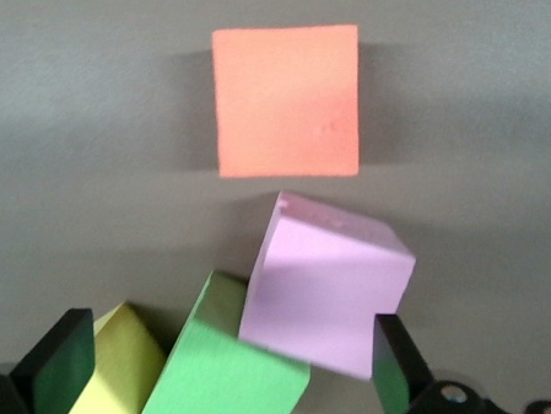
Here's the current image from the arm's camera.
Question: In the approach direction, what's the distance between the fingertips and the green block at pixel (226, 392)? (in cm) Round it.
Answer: 5cm

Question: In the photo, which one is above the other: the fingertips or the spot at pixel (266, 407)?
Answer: the fingertips

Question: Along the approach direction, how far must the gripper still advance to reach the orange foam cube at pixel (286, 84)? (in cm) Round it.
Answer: 4cm

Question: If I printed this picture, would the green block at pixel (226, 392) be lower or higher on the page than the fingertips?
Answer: lower

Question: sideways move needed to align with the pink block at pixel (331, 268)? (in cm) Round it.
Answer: right by 4cm

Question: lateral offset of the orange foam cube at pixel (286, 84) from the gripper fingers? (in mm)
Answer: right by 20mm

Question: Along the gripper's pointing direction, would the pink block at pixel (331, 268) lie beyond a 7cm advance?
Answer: nope

